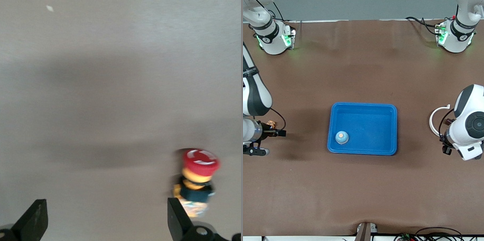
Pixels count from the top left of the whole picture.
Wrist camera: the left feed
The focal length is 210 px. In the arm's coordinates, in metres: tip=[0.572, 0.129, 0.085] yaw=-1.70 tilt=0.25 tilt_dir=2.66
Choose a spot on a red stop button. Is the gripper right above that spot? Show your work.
Red stop button: at (197, 180)
Going straight down, the gripper lands at: (117, 151)
Error right in the image ~ 0.090 m
Error up in the image ~ -0.019 m
Image right, in the arm's axes = (cos(yaw), sin(yaw)) = (cos(-1.70), sin(-1.70)) = (-0.129, -0.992)
Image up, in the arm's axes = (-sin(yaw), cos(yaw)) = (0.992, -0.129)
Move = error right * image right + error up * image up = 0.090 * (-0.129, -0.992) + (-0.019) * (0.992, -0.129) = (-0.030, -0.087) m
Goal = tip + move = (0.572, 0.129) + (-0.030, -0.087) = (0.542, 0.042) m
Length of the move = sqrt((-0.030)**2 + (-0.087)**2) = 0.092 m
Lined up (within 0.02 m)? 0.092 >= 0.02, so no
